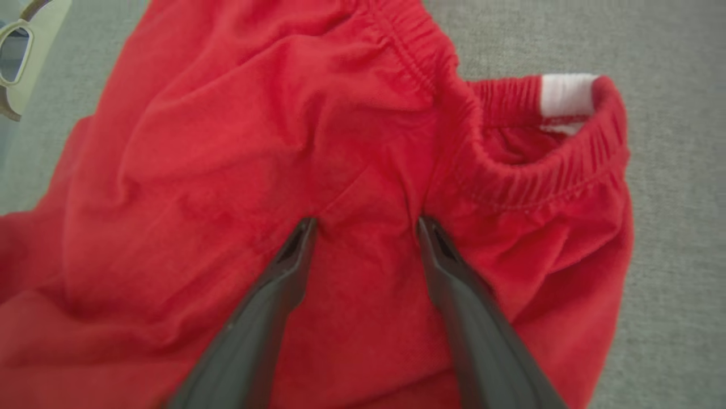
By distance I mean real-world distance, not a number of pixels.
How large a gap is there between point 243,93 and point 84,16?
0.141 metres

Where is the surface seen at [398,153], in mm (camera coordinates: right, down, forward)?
(13, -15, 102)

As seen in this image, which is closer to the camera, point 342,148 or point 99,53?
point 342,148

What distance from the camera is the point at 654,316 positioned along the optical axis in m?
0.089

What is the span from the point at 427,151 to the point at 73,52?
7.87 inches

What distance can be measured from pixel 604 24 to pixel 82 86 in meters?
0.256

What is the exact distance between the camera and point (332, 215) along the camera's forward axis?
0.107m

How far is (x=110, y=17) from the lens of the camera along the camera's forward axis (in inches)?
5.78

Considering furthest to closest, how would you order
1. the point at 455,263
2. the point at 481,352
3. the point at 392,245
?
the point at 392,245 → the point at 455,263 → the point at 481,352

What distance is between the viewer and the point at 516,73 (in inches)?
4.39

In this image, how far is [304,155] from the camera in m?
0.110

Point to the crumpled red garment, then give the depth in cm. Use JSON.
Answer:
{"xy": [227, 142], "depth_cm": 10.7}

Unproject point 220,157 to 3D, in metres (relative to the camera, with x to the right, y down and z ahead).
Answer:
(-0.055, -0.015, 0.108)

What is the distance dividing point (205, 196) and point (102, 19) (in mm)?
137

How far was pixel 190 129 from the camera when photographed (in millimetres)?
107

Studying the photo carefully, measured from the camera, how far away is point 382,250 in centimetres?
10.1

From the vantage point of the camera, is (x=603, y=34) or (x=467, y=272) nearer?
(x=467, y=272)

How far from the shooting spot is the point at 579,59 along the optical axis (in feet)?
0.370
